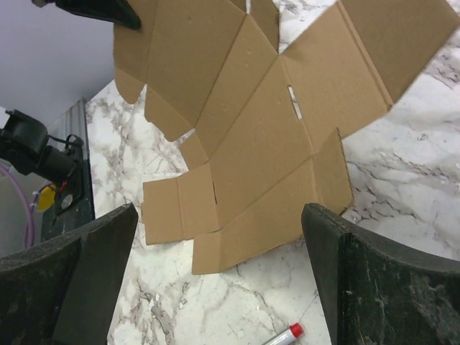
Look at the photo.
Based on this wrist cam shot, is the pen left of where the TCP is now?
No.
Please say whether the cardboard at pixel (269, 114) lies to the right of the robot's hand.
Yes.
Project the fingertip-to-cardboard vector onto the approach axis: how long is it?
About 11.0 centimeters.
